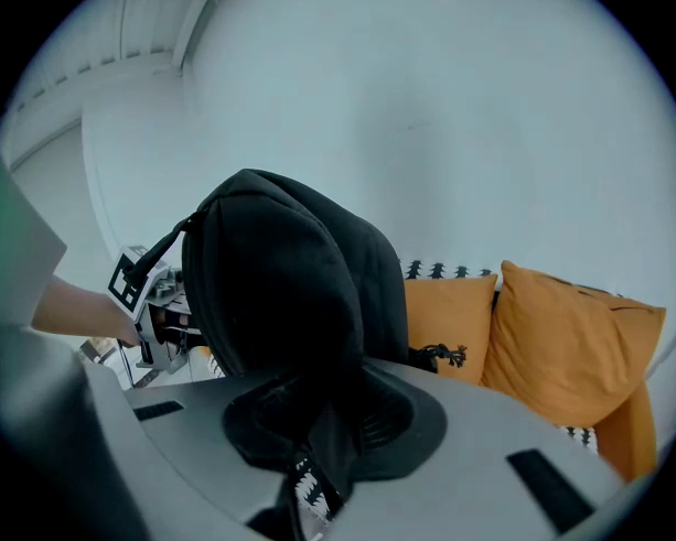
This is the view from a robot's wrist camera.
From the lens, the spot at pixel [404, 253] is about 55.4 cm away.
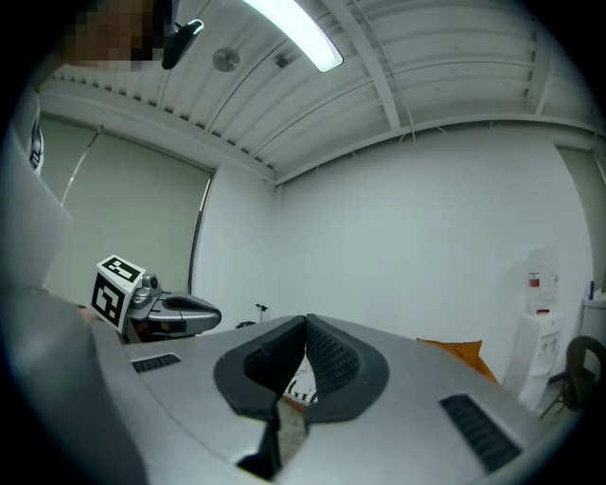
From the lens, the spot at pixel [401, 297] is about 120.8 cm away.
